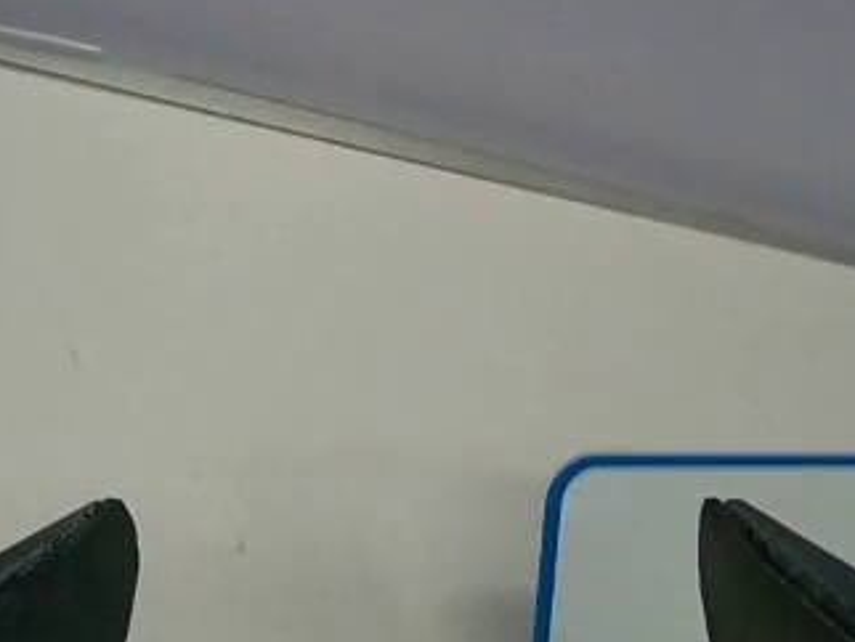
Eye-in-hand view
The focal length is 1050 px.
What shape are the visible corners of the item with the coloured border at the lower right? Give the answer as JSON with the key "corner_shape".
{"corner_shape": "rounded"}
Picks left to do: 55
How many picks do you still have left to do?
I have 55 picks left to do.
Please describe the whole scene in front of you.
A plain, pale surface with a few faint marks fills most of the view, and a greyish area lies beyond its slanted edge at the top. At the lower right is part of a pale panel with a blue border, and two dark gripper fingers reach in from the bottom corners.
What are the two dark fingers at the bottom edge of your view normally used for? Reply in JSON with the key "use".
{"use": "gripping and holding objects"}
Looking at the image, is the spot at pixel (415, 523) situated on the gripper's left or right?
left
